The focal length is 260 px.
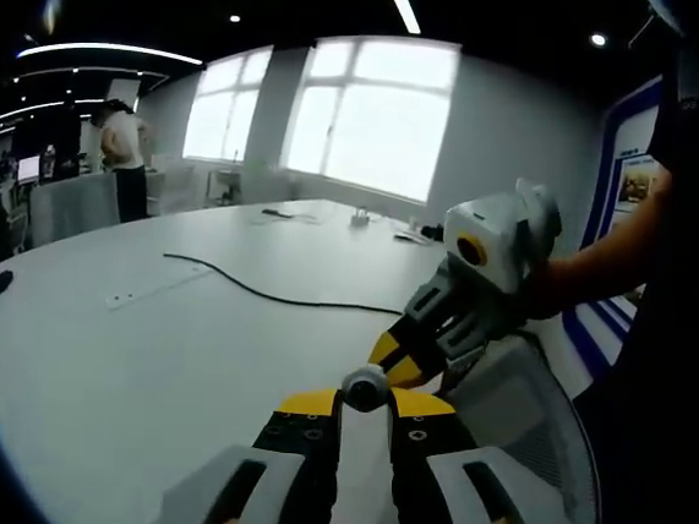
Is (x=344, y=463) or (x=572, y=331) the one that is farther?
(x=572, y=331)

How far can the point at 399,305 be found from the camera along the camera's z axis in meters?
0.652

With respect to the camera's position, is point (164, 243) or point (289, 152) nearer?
point (164, 243)

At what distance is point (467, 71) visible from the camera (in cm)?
182.6

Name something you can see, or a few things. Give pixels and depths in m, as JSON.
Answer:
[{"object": "gland", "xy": [365, 387], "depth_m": 0.111}]

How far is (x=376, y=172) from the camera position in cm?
259.6

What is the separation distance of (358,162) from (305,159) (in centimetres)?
70.9

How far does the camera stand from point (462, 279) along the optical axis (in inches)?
8.14

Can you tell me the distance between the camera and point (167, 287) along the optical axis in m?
0.474

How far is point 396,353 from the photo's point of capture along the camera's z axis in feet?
0.665

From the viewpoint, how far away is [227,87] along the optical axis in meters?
3.183

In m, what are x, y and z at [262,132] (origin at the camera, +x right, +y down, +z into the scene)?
(-1.180, -1.738, 3.042)

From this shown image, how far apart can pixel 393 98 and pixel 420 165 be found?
81.1 centimetres

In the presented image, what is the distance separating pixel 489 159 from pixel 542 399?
91.18 inches

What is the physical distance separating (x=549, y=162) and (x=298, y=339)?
2457 mm

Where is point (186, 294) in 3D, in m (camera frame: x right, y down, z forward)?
(-0.350, 0.065, 0.474)

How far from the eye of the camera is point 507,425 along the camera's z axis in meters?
0.222
